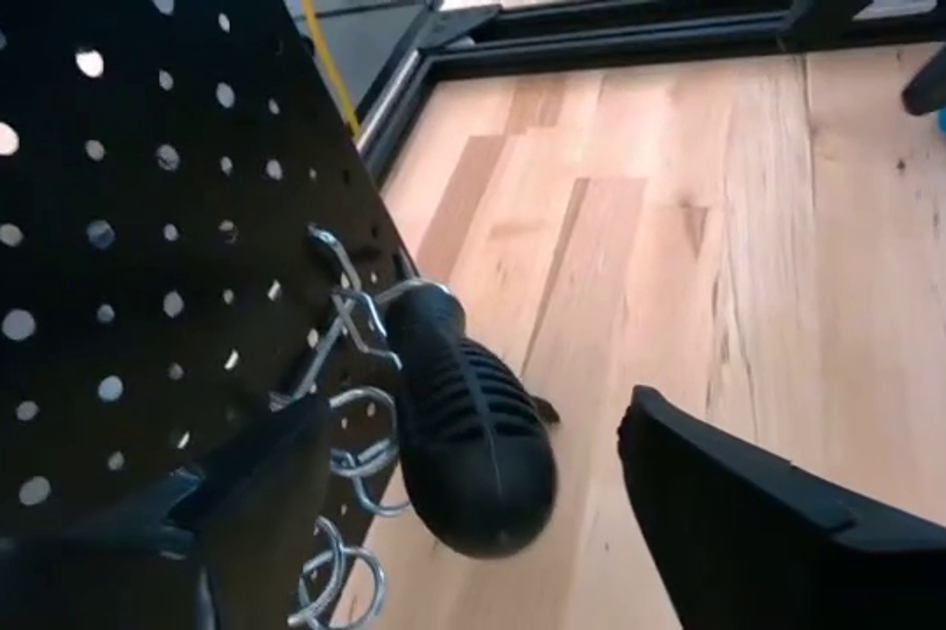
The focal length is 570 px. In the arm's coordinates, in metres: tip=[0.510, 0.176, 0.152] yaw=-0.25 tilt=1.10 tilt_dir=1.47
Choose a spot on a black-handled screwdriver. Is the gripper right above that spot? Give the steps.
Black-handled screwdriver: at (461, 429)
Where the gripper would land: (482, 419)
Error right in the picture ~ -0.002 m
Error up in the picture ~ -0.007 m
Picture right, in the arm's axes = (cos(yaw), sin(yaw)) = (cos(-0.25), sin(-0.25)) = (0.969, -0.247)
Picture up, in the arm's axes = (-sin(yaw), cos(yaw)) = (0.247, 0.969)
Move = error right * picture right + error up * picture up = -0.002 * (0.969, -0.247) + (-0.007) * (0.247, 0.969) = (-0.004, -0.006) m
New position = tip + move = (0.510, 0.176) + (-0.004, -0.006) = (0.506, 0.170) m
Length of the move = sqrt((-0.004)**2 + (-0.006)**2) = 0.007 m
Lined up (within 0.02 m)? 0.007 < 0.02, so yes
